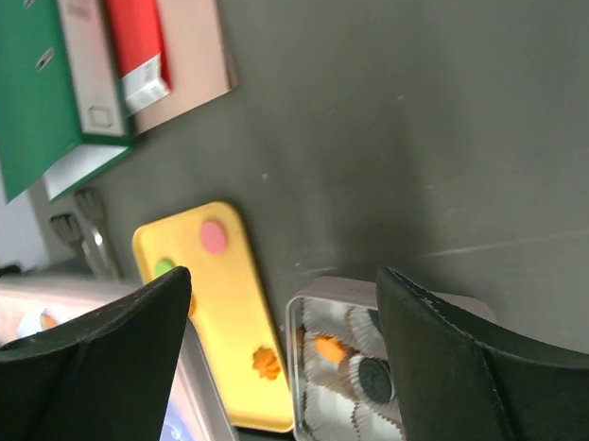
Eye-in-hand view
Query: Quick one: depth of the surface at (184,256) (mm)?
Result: Approx. 515 mm.
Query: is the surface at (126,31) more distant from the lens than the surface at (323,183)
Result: Yes.
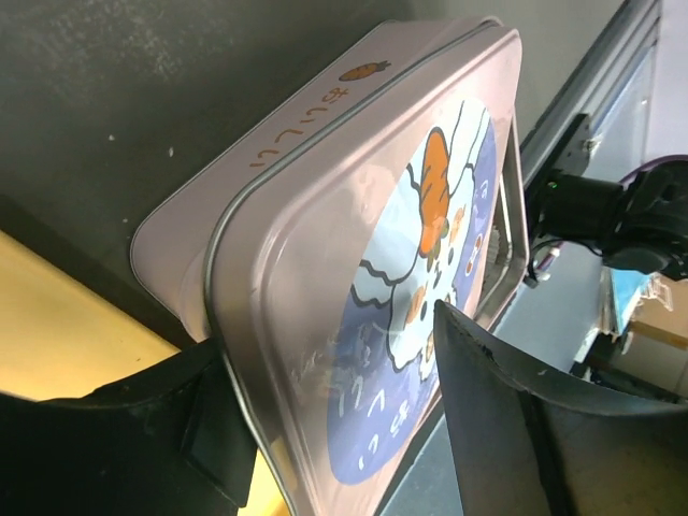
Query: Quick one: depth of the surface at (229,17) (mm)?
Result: Approx. 152 mm.
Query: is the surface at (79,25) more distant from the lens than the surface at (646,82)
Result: No.
